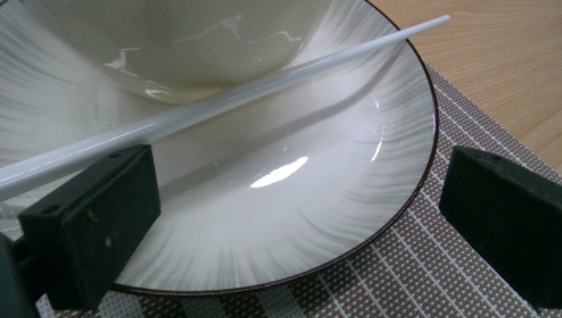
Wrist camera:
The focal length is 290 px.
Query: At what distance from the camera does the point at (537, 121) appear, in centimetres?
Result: Roughly 17.0 centimetres.
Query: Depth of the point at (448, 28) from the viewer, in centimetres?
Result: The camera is 21.4 centimetres from the point at (448, 28).
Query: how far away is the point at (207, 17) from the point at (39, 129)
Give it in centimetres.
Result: 8.8 centimetres or so.
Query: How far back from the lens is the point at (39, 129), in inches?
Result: It's roughly 4.4 inches from the lens.
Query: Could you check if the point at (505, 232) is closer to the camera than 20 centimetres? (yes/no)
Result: Yes
